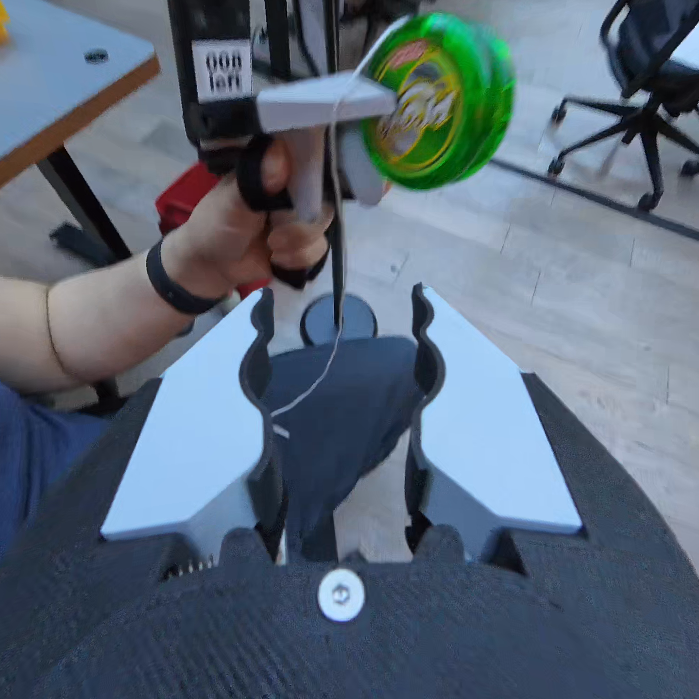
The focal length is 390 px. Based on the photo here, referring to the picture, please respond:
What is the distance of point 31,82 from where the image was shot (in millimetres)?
544

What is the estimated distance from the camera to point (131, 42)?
604 millimetres

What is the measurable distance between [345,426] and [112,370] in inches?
10.92

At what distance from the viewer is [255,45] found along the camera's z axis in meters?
1.905

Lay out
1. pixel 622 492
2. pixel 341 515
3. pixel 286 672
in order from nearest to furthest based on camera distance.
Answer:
pixel 286 672, pixel 622 492, pixel 341 515

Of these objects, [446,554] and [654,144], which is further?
[654,144]

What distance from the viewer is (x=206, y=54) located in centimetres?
21.9

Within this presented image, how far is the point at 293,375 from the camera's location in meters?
0.543

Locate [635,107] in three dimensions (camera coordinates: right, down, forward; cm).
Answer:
(116.9, -99.9, 154.6)

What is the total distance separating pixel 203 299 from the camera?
30.7cm

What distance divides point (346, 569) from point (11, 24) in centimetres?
96.2

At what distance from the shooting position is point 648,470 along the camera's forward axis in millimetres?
1113

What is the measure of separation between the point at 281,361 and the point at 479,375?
491 millimetres

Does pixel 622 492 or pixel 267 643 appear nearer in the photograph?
pixel 267 643

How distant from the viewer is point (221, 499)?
6.8 cm

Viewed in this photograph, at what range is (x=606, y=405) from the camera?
1.190 metres

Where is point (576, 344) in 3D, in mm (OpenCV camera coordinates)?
(734, -21, 1278)

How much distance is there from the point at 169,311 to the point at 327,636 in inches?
13.02

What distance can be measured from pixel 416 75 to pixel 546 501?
5.38 inches

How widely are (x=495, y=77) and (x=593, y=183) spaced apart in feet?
6.223

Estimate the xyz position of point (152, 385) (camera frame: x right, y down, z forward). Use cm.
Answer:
(-4.5, 0.8, 9.0)

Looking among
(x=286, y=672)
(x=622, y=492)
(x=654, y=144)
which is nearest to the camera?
(x=286, y=672)
